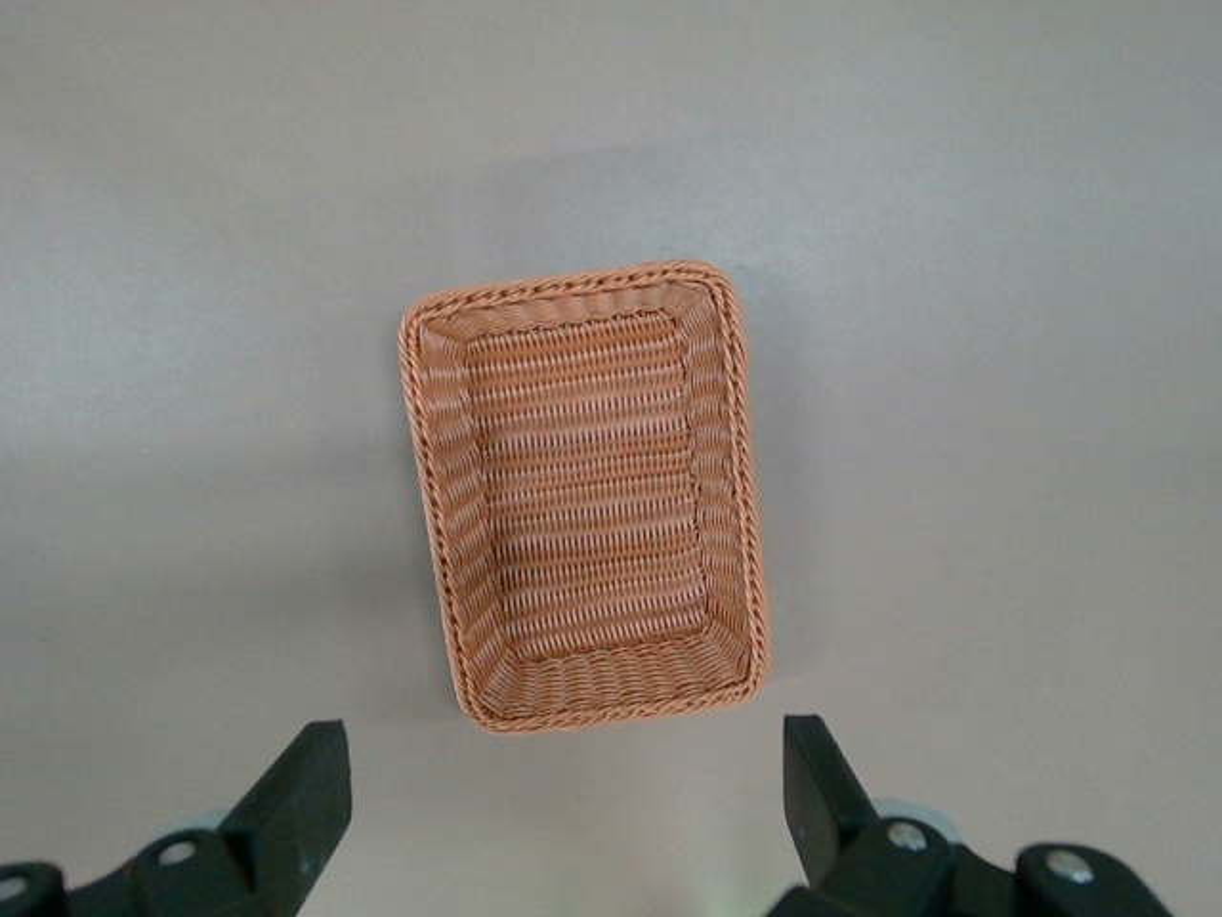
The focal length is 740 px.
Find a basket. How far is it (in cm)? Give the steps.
Pixel: (579, 402)
Edges: (561, 277), (621, 718)
Span in the image = sqrt((621 - 561)**2 + (718 - 277)**2) = 445 px
True span ~ 34.2 cm
Distance from the camera = focal length * true span / span in the image = 740 * 34.2 / 445 = 56.9 cm
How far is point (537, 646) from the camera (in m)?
0.628
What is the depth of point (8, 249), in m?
0.573
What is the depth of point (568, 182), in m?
0.565
